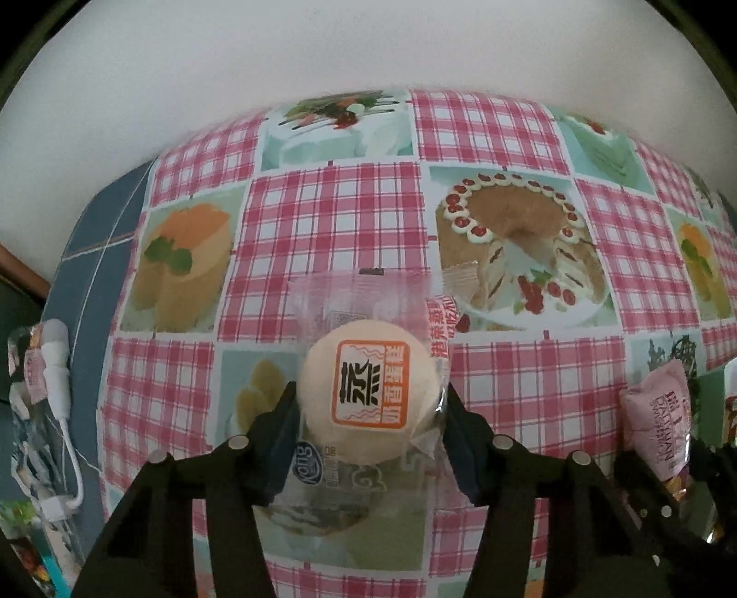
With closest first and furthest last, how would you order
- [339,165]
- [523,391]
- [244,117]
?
1. [523,391]
2. [339,165]
3. [244,117]

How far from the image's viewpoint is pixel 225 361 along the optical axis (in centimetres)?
14.6

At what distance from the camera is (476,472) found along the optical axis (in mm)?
67

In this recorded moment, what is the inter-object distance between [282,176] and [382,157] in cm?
7.2

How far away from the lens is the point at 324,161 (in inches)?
6.99

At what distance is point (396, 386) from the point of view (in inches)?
3.57

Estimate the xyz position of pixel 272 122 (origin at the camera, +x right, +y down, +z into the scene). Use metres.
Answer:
(-0.077, -0.159, 0.183)

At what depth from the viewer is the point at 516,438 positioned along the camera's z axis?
11.4 cm

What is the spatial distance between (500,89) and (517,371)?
0.857 ft

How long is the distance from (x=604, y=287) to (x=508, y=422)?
10.7 centimetres

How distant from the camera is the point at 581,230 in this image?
0.14m

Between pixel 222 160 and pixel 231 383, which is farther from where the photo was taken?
pixel 222 160

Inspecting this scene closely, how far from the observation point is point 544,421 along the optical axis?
0.374 feet

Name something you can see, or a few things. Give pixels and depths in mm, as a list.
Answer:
- round pale steamed cake [366, 398]: 91 mm
- tablecloth [323, 221]: 167 mm

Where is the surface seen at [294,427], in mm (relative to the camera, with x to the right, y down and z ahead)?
(-25, 39, 91)

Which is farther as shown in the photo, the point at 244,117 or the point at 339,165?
the point at 244,117

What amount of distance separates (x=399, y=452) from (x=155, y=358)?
0.555 ft

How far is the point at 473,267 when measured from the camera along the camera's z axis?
0.14 metres
